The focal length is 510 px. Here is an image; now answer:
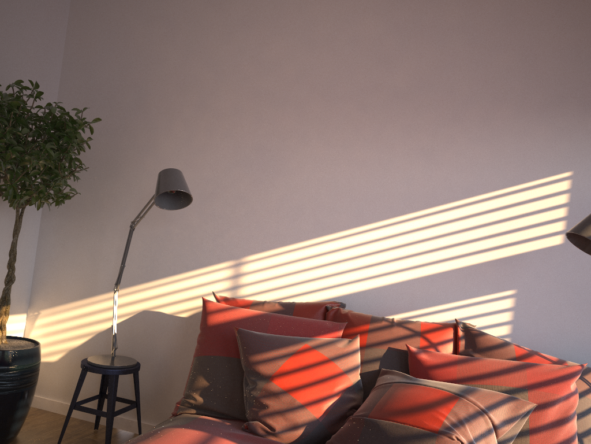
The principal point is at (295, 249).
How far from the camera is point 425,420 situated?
1.81 m

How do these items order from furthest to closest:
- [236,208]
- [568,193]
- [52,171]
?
[236,208] > [52,171] > [568,193]

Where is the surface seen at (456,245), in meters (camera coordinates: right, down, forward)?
(0.87, -0.03, 2.78)

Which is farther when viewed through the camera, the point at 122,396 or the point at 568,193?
the point at 122,396

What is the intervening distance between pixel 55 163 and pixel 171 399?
5.12ft

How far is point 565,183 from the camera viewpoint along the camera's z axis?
2645 millimetres

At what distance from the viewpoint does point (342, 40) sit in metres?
3.01

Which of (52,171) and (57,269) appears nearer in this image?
(52,171)

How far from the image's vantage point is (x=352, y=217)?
9.66 feet

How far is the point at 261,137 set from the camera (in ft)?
10.2

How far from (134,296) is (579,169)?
2699mm

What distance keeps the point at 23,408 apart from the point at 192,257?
4.14ft

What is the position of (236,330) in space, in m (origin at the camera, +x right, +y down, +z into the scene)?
(-0.27, 0.37, 2.33)

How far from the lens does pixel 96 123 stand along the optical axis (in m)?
3.46

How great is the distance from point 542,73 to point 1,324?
326 cm

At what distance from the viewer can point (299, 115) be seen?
3063 millimetres

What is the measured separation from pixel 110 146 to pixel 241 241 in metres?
1.15

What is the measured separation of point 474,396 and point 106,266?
245 cm

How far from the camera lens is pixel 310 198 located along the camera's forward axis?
302cm

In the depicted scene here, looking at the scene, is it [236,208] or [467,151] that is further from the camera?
[236,208]

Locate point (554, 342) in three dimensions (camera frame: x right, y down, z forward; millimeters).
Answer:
(1331, 473, 2623)

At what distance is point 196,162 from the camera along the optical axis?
3.24 m

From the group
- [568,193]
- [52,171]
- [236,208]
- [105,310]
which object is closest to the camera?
[568,193]
